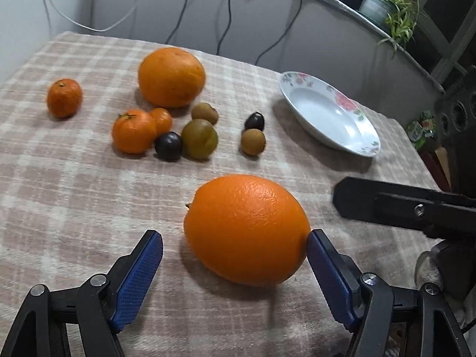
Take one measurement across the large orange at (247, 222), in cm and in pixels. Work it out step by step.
Actual span: about 5.9 cm
Opposite edges: (236, 282), (257, 176)
Span in pixels = sqrt((257 - 236)^2 + (282 - 176)^2) = 108 px
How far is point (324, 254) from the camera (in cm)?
9.1
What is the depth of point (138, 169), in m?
0.17
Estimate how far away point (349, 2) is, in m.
0.94
